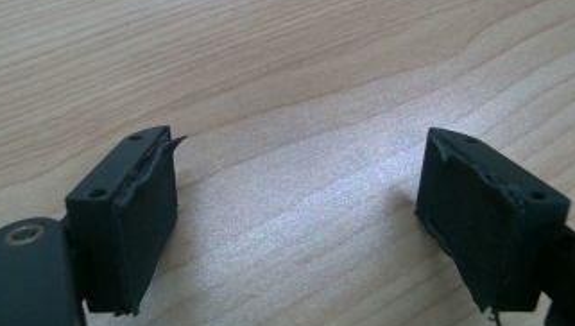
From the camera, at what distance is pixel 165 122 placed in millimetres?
115

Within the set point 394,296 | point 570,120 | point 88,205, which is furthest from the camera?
point 570,120

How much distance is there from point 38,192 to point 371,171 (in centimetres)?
9.3

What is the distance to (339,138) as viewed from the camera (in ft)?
0.38

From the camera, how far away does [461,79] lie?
127 millimetres

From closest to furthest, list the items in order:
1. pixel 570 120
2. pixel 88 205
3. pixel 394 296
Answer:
pixel 88 205 < pixel 394 296 < pixel 570 120

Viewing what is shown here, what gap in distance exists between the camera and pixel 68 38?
0.419ft

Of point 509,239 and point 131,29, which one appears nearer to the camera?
point 509,239

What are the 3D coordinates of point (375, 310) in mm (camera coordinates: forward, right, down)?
(95, 21, 36)

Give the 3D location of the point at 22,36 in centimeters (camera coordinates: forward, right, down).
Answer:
(12.8, -9.0, -4.3)

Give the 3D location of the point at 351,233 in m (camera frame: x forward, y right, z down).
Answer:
(0.103, 0.017, 0.019)

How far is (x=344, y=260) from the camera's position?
0.10 meters

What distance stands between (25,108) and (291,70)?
3.26 inches

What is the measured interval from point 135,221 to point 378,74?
0.09 meters

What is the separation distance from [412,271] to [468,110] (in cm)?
5.5

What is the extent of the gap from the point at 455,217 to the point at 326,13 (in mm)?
87

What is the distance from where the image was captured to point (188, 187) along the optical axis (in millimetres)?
107

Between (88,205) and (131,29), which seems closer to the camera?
(88,205)

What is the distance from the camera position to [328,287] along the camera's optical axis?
0.10 meters

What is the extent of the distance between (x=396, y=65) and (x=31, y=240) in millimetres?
112

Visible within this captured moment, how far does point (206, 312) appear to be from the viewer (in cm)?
9.3

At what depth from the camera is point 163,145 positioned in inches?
3.33

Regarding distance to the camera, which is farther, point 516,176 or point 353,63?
point 353,63
